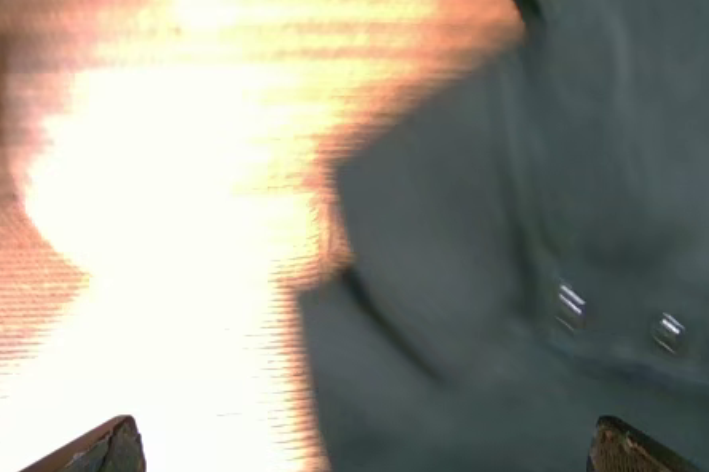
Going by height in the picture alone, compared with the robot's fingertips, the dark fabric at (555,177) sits higher.
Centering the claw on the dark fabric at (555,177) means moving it 6.8 centimeters right and 1.6 centimeters up.
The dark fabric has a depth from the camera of 18.8 centimeters.
